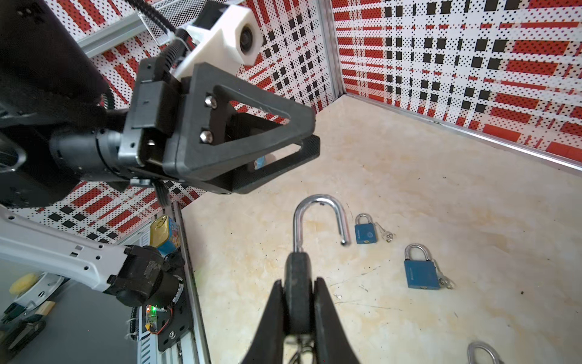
Question: How far does the camera sit from the spot at x=240, y=98?
Answer: Around 13.1 cm.

Question: What is the depth value of the spot at x=188, y=136?
Answer: Looks like 11.7 cm.

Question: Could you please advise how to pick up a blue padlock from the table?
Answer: Grip the body, avoiding the keys.

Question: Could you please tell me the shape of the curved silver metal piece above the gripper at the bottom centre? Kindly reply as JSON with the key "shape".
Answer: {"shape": "hook"}

Question: How far is the padlock at x=297, y=268 from where the picture was taken?
Answer: Maybe 8.4 cm.

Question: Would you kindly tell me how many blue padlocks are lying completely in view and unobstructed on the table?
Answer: Two blue padlocks are lying completely in view on the table.

